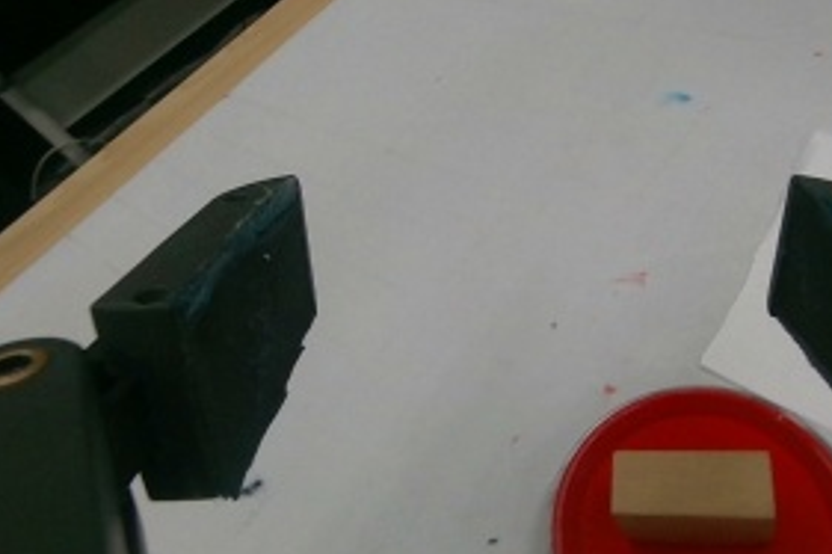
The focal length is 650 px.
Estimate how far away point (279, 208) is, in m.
0.095
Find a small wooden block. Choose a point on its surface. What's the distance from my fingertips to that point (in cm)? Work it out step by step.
Where the fingertips would meet: pixel (538, 230), depth ≈ 10.8 cm
Small wooden block: pixel (694, 496), depth ≈ 14.3 cm
Ahead = object depth - fingertip depth = 14.3 - 10.8 = 3.5 cm
Right of the fingertips ≈ 3.7 cm
Down from the fingertips ≈ 5.8 cm
Straight-line distance = sqrt(ahead^2 + right^2 + down^2) = sqrt(3.5^2 + 3.7^2 + 5.8^2) = 7.7 cm
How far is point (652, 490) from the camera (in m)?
0.147
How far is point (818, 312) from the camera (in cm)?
9.6
